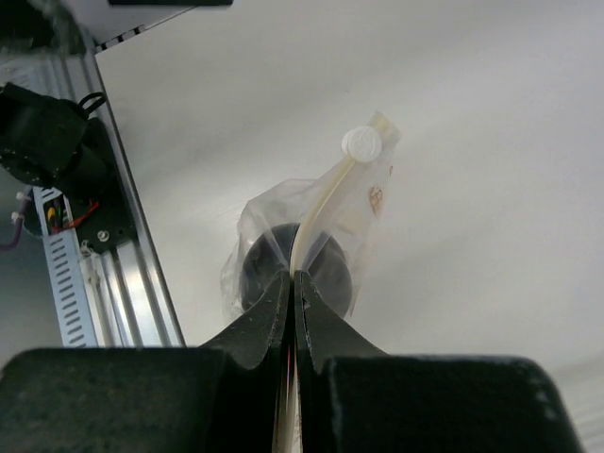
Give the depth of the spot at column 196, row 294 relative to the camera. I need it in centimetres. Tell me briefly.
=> Depth: 41.8 centimetres.
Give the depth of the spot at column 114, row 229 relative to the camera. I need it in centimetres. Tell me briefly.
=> Depth: 45.0 centimetres.
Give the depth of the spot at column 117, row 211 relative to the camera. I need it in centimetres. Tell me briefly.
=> Depth: 45.8 centimetres.
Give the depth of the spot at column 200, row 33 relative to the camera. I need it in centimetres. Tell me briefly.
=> Depth: 55.7 centimetres.
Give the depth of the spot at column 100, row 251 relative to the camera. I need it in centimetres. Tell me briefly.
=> Depth: 44.7 centimetres.
